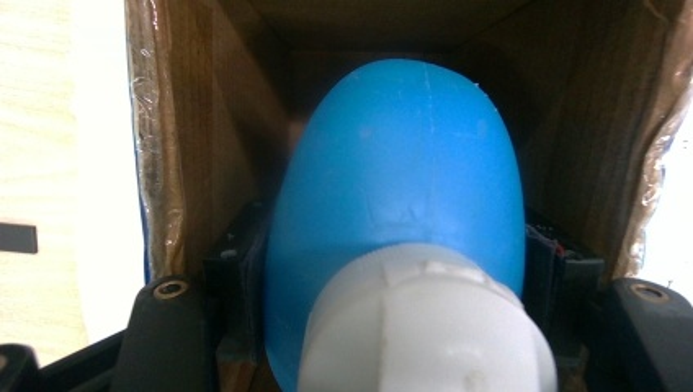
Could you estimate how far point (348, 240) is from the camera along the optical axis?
64 millimetres

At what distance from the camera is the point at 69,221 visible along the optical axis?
255 millimetres

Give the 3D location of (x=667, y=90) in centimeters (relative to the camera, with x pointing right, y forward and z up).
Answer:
(6.1, 6.7, 2.0)

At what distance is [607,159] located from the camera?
82 mm

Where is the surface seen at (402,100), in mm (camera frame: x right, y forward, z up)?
(11, 69, 19)

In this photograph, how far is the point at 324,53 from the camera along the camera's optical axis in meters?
0.22

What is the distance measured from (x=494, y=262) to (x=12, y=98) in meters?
0.32

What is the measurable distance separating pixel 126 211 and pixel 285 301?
226 millimetres

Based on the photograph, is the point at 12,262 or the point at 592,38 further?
the point at 12,262

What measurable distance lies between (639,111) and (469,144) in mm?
37

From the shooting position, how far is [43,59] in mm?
233

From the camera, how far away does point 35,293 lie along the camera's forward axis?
0.27 m

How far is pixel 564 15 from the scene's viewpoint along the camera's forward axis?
0.327ft

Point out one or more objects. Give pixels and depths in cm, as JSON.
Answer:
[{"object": "white cap", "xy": [425, 325], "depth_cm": 4.8}, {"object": "blue bottle", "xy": [401, 164], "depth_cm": 6.5}, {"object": "box", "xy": [213, 147], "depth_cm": 8.0}]

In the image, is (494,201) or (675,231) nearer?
(494,201)

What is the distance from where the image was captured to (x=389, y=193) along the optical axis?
0.211 feet

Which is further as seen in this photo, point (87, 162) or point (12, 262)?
point (12, 262)

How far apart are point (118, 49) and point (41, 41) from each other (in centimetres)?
5.4
